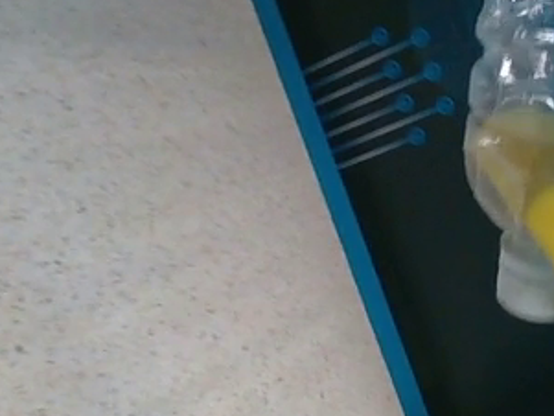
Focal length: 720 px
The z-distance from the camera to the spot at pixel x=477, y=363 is 73.5 cm.
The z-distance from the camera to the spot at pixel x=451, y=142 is 71.5 cm.
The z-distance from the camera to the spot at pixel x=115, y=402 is 42.7 cm.
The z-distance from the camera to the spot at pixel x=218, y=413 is 49.5 cm.
